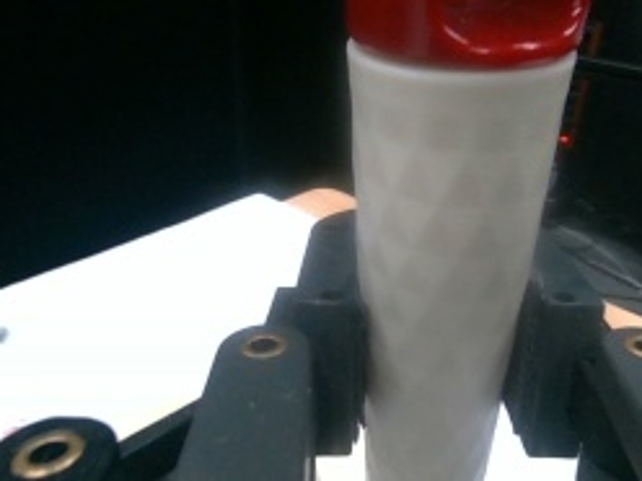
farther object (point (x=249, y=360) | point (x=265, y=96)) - Point (x=265, y=96)
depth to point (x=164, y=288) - 18.6 in
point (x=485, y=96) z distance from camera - 2.2 in
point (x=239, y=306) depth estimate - 17.7 in
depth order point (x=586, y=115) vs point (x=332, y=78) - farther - Point (x=586, y=115)
